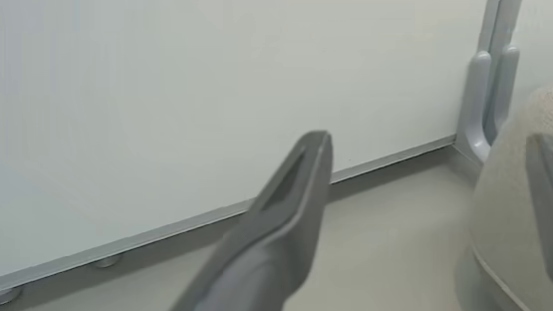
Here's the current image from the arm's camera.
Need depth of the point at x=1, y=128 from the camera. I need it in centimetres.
Around 54 centimetres.

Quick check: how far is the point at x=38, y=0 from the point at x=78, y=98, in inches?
Roughly 4 inches in a straight line.

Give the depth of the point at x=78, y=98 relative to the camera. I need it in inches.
Around 22 inches.

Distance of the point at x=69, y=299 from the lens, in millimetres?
It's 688 millimetres away.

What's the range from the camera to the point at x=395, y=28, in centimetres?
I'd say 64 centimetres.

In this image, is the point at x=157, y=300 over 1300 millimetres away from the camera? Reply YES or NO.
NO

